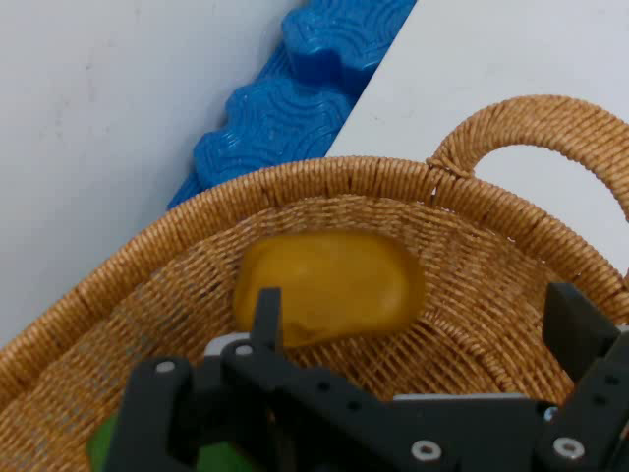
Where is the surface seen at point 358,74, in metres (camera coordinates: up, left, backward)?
(0.131, -0.035, -0.484)

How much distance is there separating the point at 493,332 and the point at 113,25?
305 mm

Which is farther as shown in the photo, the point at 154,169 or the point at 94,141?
the point at 154,169

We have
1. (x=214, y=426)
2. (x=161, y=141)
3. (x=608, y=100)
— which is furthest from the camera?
(x=161, y=141)

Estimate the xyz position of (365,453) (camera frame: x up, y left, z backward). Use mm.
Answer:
(-36, -8, -99)

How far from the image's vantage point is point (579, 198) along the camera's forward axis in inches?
13.53

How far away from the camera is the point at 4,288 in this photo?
399 mm

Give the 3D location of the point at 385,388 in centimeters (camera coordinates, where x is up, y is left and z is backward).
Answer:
(-7.6, -3.5, -29.5)

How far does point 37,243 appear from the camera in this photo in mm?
408

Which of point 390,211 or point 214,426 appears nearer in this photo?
point 214,426

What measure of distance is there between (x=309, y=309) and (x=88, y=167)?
9.11 inches

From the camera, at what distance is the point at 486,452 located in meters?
0.104

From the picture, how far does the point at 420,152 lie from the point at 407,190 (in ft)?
0.335

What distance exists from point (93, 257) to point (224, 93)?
171 millimetres

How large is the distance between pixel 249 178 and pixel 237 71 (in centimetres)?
25.6

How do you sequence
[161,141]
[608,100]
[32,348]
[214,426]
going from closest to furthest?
1. [214,426]
2. [32,348]
3. [608,100]
4. [161,141]

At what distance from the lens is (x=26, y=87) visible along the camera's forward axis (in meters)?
0.360

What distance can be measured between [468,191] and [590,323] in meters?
0.119

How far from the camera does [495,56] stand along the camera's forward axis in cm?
40.1

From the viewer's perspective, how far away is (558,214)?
342mm

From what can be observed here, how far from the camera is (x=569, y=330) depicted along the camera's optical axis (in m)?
0.164

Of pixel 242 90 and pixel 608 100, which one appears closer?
pixel 608 100

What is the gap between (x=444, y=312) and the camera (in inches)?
11.92
